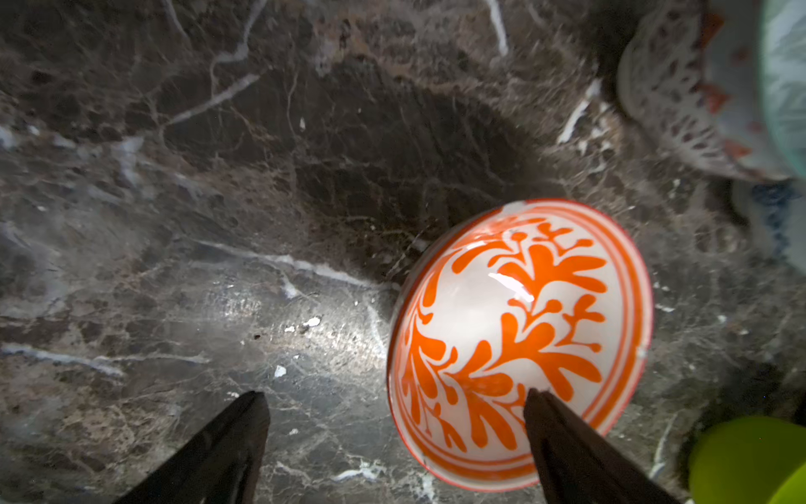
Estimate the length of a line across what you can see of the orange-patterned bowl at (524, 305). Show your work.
Real size ≈ 11.2 cm
Opposite edges: (396, 426), (638, 253)
Apparent size = √((638 − 396)² + (426 − 253)²) = 297 px
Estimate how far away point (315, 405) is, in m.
0.158
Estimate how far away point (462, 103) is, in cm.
14.6
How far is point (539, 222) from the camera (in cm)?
11.8
